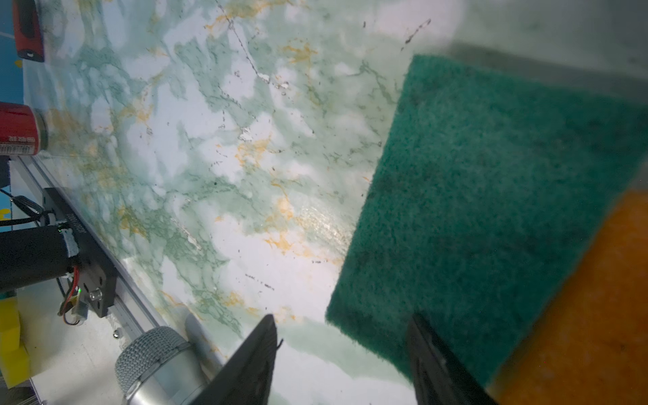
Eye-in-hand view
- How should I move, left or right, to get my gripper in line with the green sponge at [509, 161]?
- right
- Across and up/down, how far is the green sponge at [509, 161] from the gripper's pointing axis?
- right 2.1 inches, then up 2.5 inches
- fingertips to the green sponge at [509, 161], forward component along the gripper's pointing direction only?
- 0.3 inches
